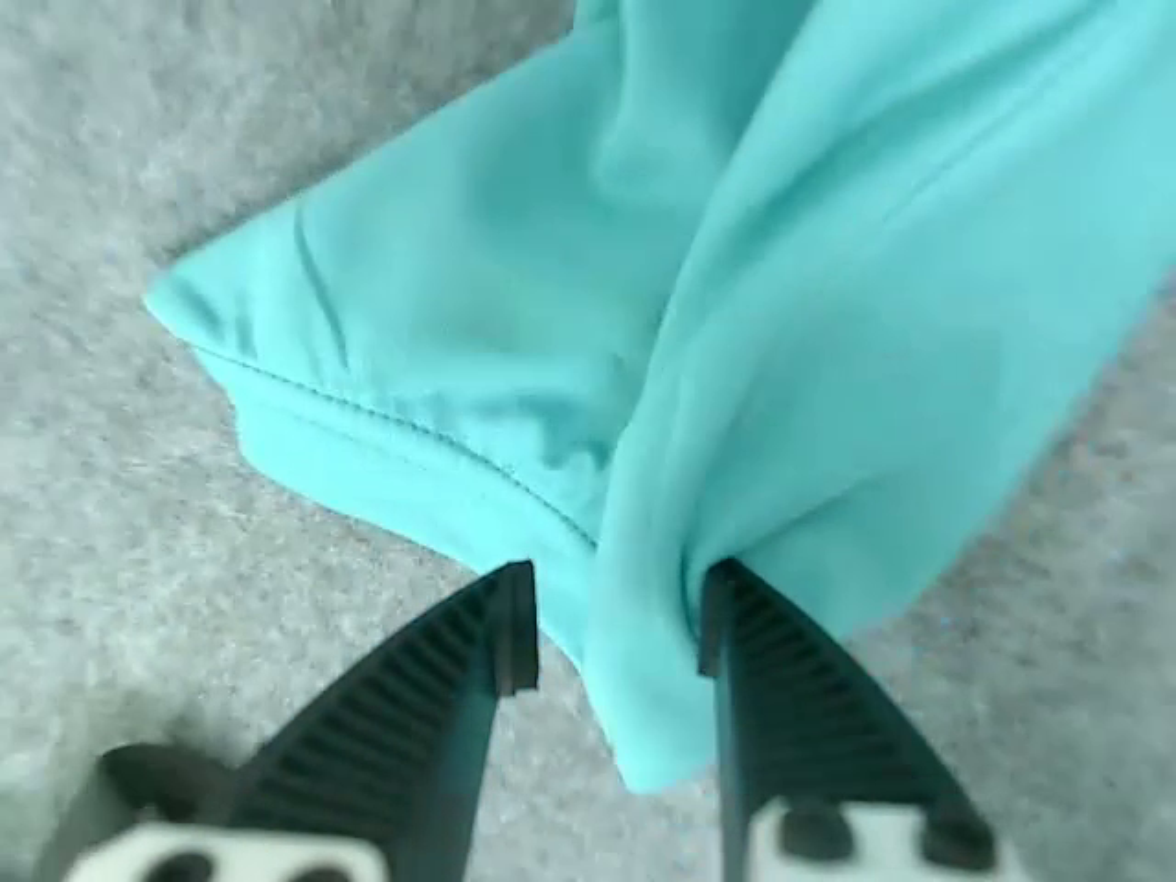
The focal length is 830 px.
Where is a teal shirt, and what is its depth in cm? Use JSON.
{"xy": [754, 280], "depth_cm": 14.6}
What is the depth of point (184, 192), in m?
0.185
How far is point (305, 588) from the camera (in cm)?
20.7
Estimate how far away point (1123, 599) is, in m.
0.182
